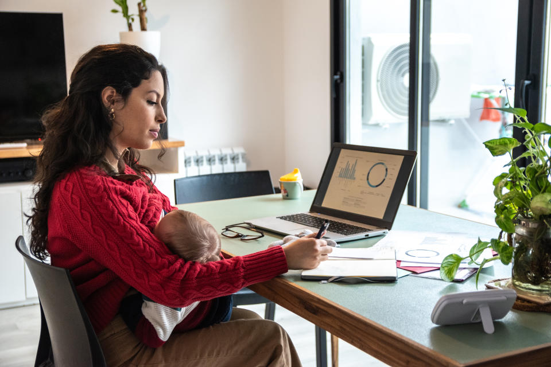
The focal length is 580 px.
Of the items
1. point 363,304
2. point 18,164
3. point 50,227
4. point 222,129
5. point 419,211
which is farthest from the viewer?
point 222,129

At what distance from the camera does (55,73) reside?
3.29 m

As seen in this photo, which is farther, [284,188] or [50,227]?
[284,188]

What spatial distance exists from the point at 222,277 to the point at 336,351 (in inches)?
39.9

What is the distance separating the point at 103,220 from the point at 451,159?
2.42 metres

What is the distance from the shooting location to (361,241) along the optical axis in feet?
4.91

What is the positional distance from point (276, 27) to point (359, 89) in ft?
2.83

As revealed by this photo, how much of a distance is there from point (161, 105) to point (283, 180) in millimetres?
761

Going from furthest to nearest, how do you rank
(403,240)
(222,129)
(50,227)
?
(222,129)
(403,240)
(50,227)

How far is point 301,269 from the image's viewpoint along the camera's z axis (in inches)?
48.7

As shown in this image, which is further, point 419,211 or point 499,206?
point 419,211

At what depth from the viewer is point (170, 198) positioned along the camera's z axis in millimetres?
3352

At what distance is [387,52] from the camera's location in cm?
345

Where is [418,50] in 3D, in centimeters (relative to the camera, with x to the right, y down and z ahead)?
(77, -72, 315)

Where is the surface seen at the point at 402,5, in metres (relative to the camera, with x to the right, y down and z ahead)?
(0.71, -1.00, 3.27)

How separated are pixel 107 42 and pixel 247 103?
3.41 feet

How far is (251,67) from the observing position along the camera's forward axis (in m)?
4.09

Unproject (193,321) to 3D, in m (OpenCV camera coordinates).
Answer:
(-0.18, 0.30, 1.26)

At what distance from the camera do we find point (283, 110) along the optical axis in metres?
4.24

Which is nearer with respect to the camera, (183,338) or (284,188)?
(183,338)

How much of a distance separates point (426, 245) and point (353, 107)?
241 cm

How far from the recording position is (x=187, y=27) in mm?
3828

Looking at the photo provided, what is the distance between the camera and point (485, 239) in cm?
143
